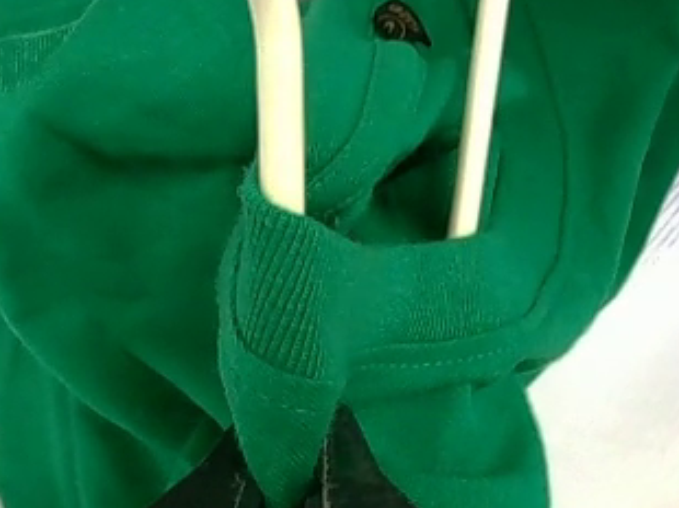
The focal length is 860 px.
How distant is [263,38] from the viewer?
12.1 centimetres

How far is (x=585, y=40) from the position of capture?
9.58 inches

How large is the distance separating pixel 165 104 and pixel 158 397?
2.18 inches

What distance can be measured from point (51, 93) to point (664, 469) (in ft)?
0.81

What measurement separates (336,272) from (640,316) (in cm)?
20.4

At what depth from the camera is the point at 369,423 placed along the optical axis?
143 mm

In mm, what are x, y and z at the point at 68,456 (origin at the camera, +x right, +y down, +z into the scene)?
(-76, 57, 236)

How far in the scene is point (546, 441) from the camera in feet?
0.96

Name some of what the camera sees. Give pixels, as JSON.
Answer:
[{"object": "thin cream-white hanger", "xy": [272, 77]}]

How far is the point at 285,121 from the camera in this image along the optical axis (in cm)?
11.9

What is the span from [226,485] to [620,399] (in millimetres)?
223

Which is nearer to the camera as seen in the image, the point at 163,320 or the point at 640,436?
the point at 163,320

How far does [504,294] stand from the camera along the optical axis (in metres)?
0.16

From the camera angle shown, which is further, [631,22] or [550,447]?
[550,447]

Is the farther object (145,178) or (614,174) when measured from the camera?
(614,174)

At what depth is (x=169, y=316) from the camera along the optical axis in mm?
162

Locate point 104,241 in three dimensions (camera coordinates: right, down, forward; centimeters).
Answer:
(-4.5, -0.2, 16.2)

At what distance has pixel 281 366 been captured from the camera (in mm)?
113
